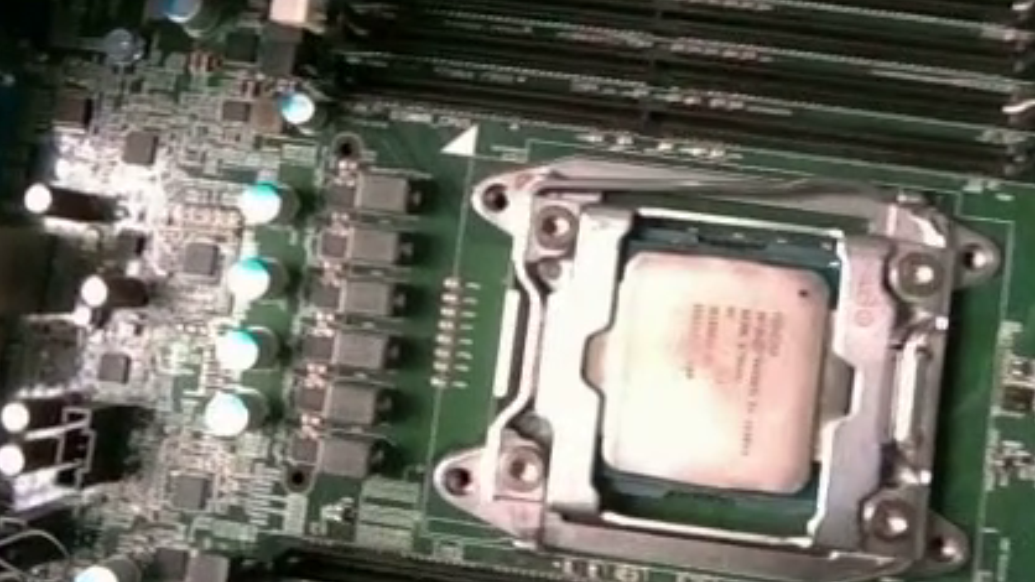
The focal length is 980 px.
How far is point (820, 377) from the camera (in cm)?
18.4
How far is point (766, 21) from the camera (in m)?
0.194
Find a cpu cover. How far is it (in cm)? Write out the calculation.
Location: (917, 357)
Opposite edges: (504, 349), (936, 400)
Size in pixels = sqrt((936 - 504)**2 + (400 - 349)**2) = 435 px
Actual size ~ 8.3 cm
Distance = focal length * actual size / size in pixels = 980 * 8.3 / 435 = 18.7 cm
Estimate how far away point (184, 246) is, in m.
0.198
